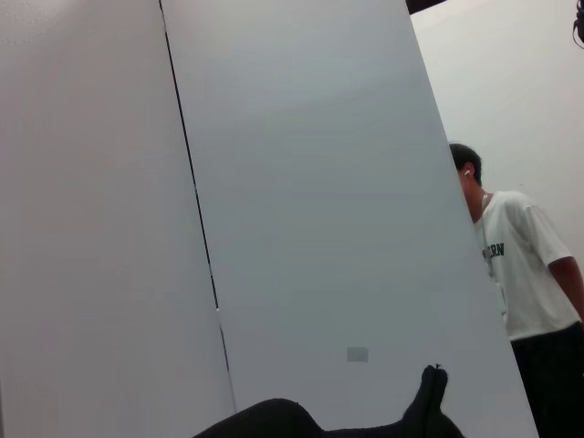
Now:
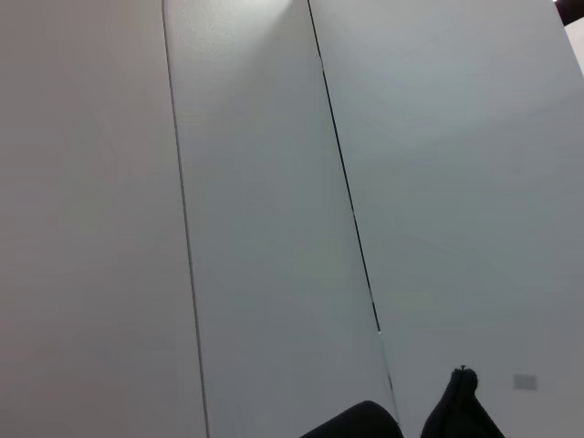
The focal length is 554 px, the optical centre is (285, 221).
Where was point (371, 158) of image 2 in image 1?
[216, 126]
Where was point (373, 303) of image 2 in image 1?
[213, 280]
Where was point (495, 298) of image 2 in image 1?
[333, 274]
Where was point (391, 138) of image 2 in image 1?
[236, 106]
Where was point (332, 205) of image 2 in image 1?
[172, 175]
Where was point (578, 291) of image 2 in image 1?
[408, 266]
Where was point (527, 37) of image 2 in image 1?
[372, 15]
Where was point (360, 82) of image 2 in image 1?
[206, 44]
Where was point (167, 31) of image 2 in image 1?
out of view
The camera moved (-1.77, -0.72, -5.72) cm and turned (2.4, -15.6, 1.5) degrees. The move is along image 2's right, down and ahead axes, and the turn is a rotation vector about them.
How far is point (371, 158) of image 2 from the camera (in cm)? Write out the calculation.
Same point in image 1: (216, 126)
Lens distortion: small
Corrected for the turn = (216, 126) rotated by (-2.4, 15.6, -1.5) degrees = (366, 149)
Shift in y = 149 − 158 = -9 px, too small to triangulate
Estimated depth ≈ 101.2 cm
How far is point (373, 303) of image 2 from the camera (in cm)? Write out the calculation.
Same point in image 1: (213, 280)
Lens distortion: small
Corrected for the turn = (213, 280) rotated by (-2.4, 15.6, -1.5) degrees = (367, 304)
Shift in x = 367 − 373 = -6 px, too small to triangulate
Estimated depth ≈ 93.7 cm
